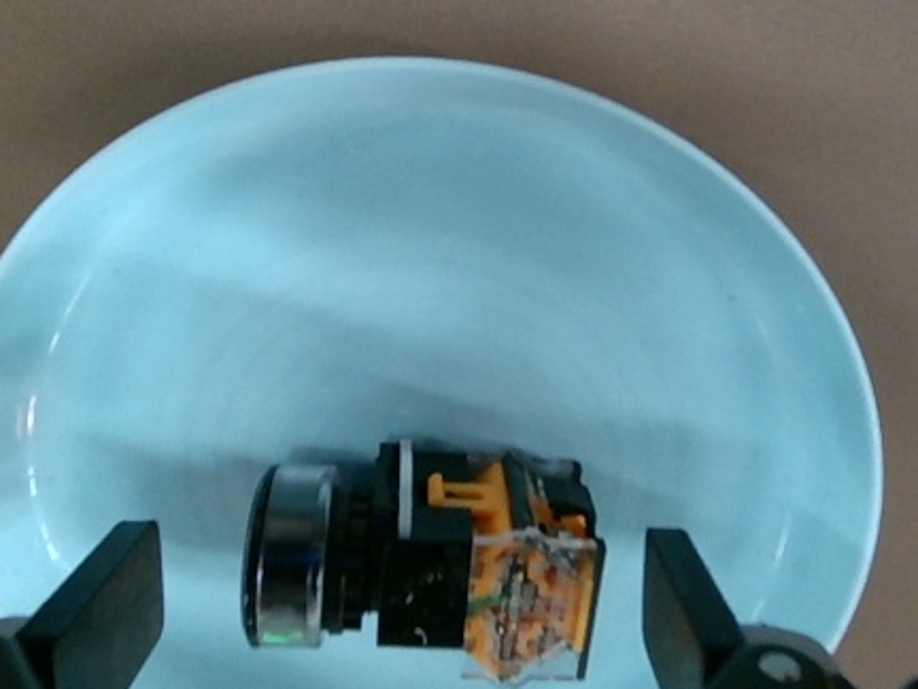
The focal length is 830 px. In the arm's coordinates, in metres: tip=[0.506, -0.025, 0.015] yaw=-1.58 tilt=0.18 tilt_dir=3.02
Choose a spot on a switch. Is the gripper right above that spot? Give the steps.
Switch: pixel (428, 575)
Where the gripper would land: (410, 547)
Error right in the image ≈ 0.005 m
Error up in the image ≈ 0.003 m
Image right, in the arm's axes = (cos(yaw), sin(yaw)) = (cos(-1.58), sin(-1.58)) = (-0.009, -1.000)
Image up, in the arm's axes = (-sin(yaw), cos(yaw)) = (1.000, -0.009)
Move = error right * image right + error up * image up = 0.005 * (-0.009, -1.000) + 0.003 * (1.000, -0.009) = (0.003, -0.005) m
Goal = tip + move = (0.506, -0.025) + (0.003, -0.005) = (0.509, -0.030) m
Distance to move = sqrt(0.003^2 + (-0.005)^2) = 0.006 m
Lined up (within 0.02 m)? 0.006 < 0.02, so yes
